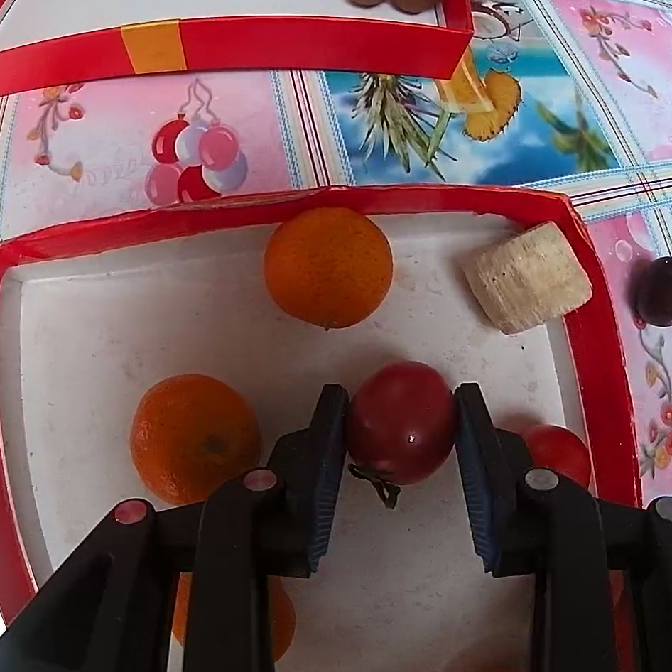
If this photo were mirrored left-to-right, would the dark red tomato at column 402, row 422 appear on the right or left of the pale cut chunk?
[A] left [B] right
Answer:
B
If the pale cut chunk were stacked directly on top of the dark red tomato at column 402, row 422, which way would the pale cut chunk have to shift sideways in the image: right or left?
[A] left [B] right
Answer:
A
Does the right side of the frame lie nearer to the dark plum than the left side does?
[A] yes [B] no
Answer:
A
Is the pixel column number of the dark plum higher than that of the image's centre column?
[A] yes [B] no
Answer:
A
